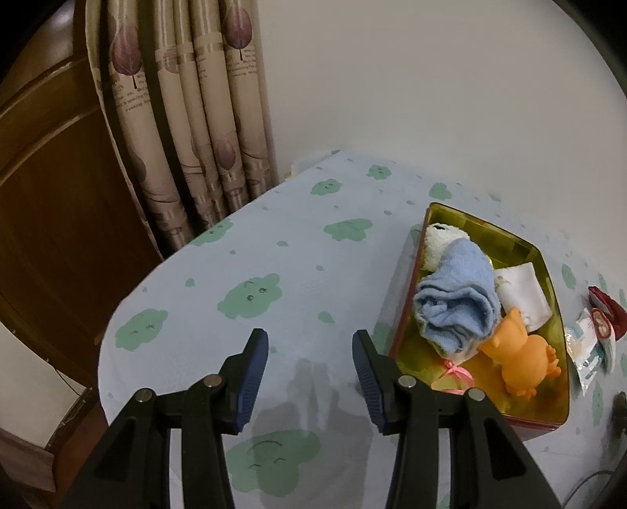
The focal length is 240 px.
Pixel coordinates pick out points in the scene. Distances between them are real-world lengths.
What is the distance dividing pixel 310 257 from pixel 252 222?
0.107 metres

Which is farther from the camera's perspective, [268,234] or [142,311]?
[268,234]

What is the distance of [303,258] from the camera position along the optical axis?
27.0 centimetres

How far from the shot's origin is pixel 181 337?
19.5cm

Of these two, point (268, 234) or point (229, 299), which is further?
point (268, 234)

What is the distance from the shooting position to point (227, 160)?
1.923ft

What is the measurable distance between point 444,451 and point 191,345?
22.9cm

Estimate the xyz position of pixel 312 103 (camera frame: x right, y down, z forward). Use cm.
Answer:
(0.8, -42.3, 50.6)

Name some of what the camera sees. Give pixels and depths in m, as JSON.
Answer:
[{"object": "blue towel", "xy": [457, 302], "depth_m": 0.142}, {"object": "white plush", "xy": [439, 245], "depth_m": 0.221}]

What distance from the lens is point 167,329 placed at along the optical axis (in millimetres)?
200

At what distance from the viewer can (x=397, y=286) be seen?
24.2 cm

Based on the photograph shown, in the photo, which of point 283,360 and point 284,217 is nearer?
point 283,360

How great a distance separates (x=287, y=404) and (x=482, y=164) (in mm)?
539

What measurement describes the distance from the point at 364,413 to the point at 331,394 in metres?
0.028

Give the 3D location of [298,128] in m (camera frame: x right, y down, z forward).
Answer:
(-0.029, -0.389, 0.580)

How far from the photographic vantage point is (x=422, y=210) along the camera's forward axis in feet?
1.141

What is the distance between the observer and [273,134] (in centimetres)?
63.9

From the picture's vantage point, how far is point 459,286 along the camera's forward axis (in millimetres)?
143
